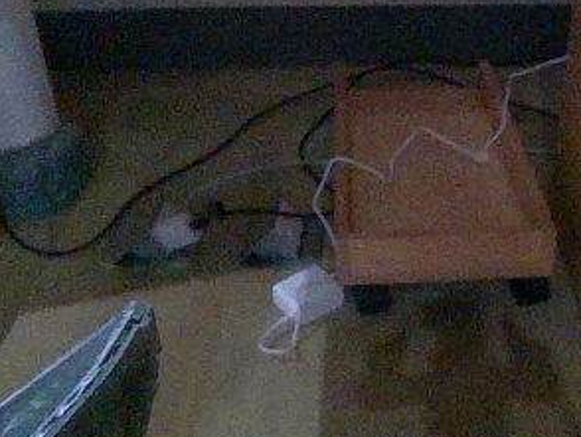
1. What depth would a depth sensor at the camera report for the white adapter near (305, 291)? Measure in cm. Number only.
89.9
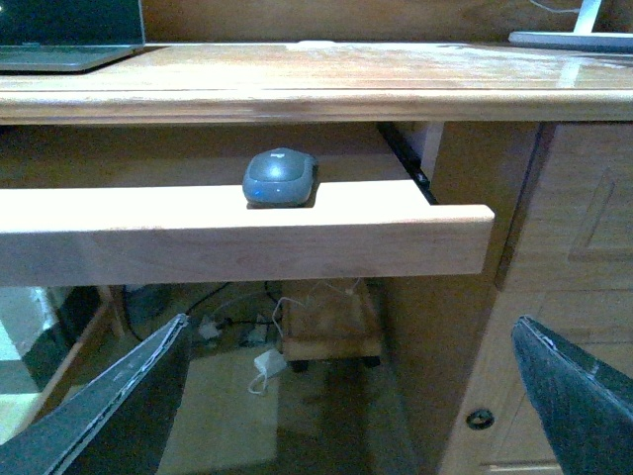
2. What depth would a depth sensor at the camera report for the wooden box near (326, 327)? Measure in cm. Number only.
96.9
